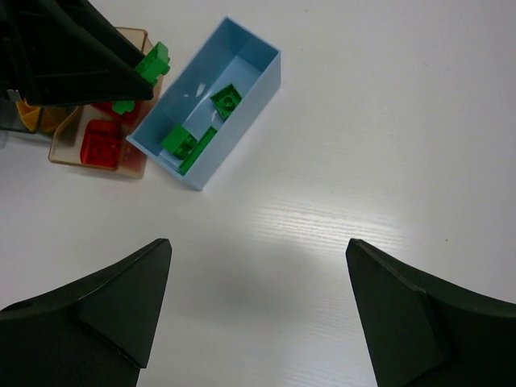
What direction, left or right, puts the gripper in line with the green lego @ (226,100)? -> left
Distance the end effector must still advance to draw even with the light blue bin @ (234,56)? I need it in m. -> ~0.311 meters
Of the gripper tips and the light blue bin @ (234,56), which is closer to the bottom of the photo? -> the gripper tips
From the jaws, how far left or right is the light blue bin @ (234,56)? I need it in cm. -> left 3.1 centimeters
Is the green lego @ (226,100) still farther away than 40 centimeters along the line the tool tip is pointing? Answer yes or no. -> no
